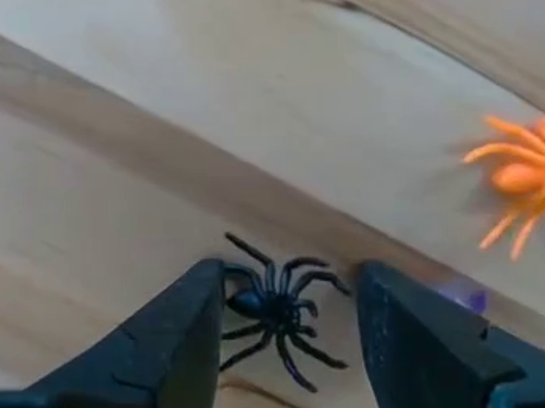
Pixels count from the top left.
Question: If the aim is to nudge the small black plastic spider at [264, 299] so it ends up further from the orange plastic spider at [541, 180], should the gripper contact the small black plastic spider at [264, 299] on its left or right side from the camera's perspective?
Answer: right

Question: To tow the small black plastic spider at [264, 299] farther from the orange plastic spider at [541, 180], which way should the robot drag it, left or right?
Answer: left

